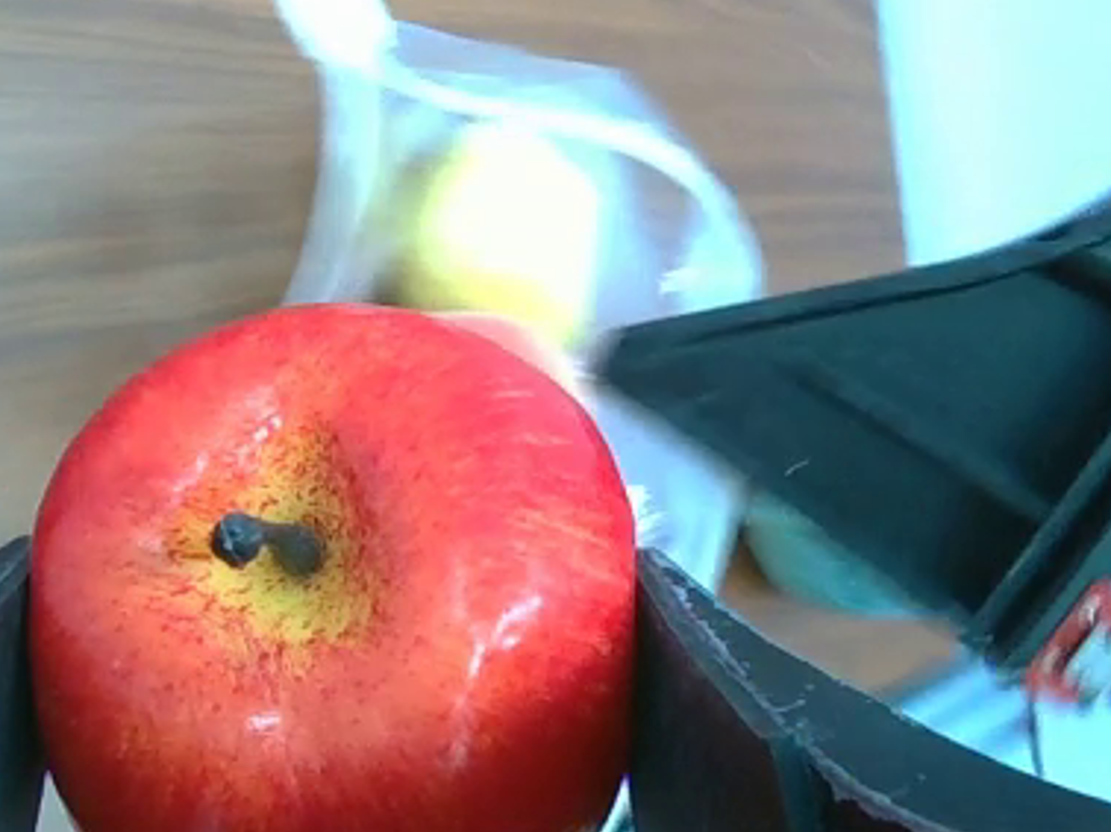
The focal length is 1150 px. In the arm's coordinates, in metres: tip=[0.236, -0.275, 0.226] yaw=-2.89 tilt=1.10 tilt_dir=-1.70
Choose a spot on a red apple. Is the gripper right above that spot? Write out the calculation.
Red apple: pixel (327, 551)
Going straight down, the gripper lands at: (340, 571)
Offset right in the picture ~ -0.020 m
Offset up in the picture ~ 0.003 m
Picture right, in the arm's axes = (cos(yaw), sin(yaw)) = (cos(-2.89), sin(-2.89)) = (-0.969, -0.249)
Picture up, in the arm's axes = (-sin(yaw), cos(yaw)) = (0.249, -0.969)
Move = offset right * picture right + offset up * picture up = -0.020 * (-0.969, -0.249) + 0.003 * (0.249, -0.969) = (0.020, 0.002) m
Target = tip + move = (0.236, -0.275) + (0.020, 0.002) = (0.256, -0.273) m
Length of the move = sqrt(0.020**2 + 0.002**2) = 0.02010 m
Lined up (within 0.02 m)? 0.02010 >= 0.02, so no
